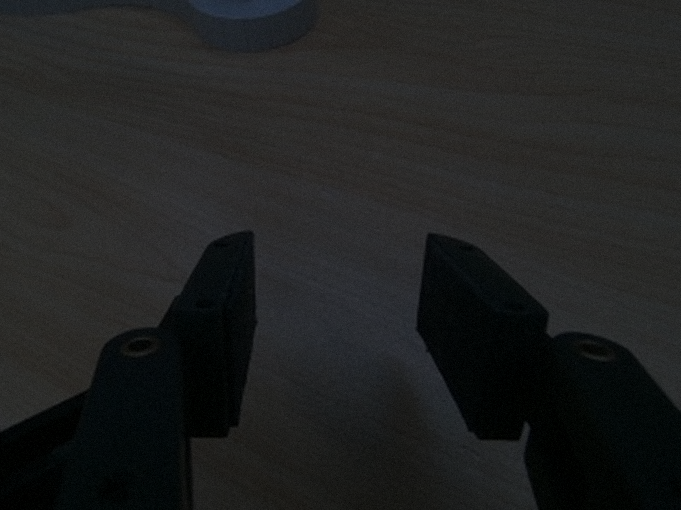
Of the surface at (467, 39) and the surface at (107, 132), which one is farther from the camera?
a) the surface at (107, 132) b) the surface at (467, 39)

b)

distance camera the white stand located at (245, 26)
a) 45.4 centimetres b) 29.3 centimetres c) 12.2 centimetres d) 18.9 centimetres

d)

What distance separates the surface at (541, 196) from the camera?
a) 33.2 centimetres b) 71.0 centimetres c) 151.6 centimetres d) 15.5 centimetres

d)

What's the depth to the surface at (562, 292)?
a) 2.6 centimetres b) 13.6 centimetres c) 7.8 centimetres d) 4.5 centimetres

b)

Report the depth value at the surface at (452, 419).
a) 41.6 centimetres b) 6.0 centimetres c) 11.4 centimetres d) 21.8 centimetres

c)

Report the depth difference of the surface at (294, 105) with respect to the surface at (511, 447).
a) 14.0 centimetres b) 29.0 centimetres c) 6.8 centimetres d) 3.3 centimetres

c)

